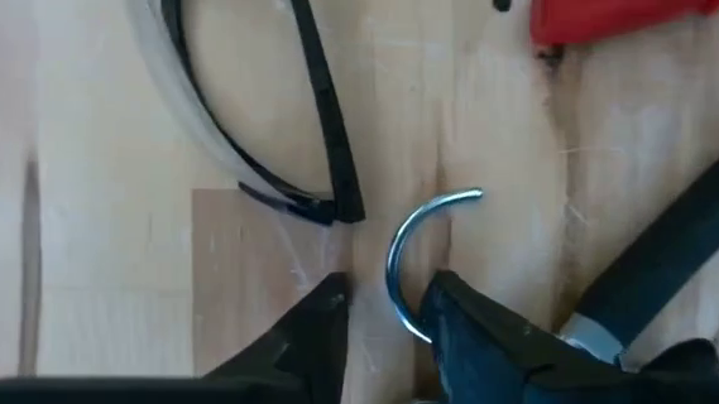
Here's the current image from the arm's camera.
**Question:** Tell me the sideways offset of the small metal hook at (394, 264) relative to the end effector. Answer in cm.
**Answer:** 0.1 cm right

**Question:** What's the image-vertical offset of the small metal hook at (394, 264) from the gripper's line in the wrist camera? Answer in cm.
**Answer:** 1.2 cm up

